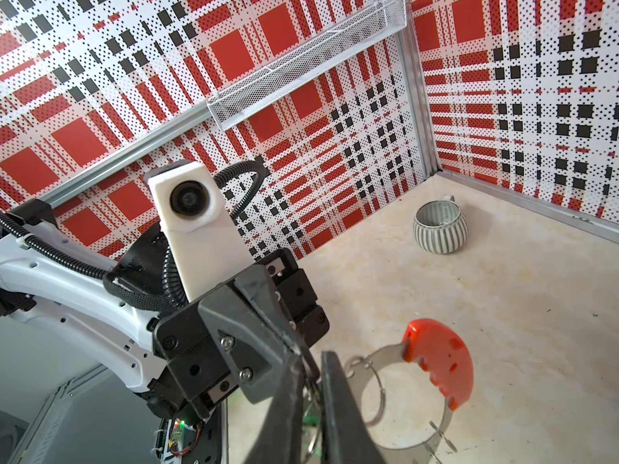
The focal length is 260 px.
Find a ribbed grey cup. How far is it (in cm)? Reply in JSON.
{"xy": [437, 216], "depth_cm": 56.4}
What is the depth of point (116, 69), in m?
0.51
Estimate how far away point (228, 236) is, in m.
0.17
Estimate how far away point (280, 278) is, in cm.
19.9
